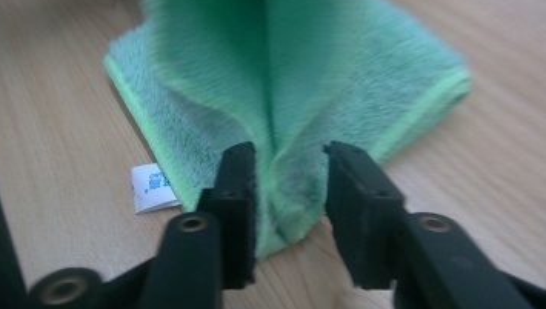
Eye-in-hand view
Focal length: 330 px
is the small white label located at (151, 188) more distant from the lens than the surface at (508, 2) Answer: no
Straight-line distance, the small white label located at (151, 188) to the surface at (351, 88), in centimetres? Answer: 9.4
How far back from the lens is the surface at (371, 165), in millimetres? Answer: 87
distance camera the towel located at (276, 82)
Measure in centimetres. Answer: 12.9
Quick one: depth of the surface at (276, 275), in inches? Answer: 4.9
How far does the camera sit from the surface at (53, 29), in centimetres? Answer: 20.9
